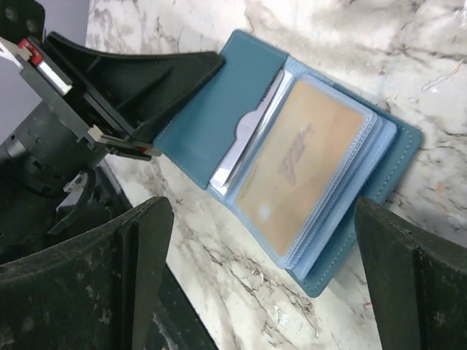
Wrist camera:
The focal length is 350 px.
How far must I translate sideways so my jaws align with the tan card at (x=305, y=158) in inches? Digits only. Count right as positive.
Answer:
0.9
Please tell me the depth of the tan card at (x=305, y=158) as seen from the camera. Answer in inches. Digits only.
Answer:
7.4
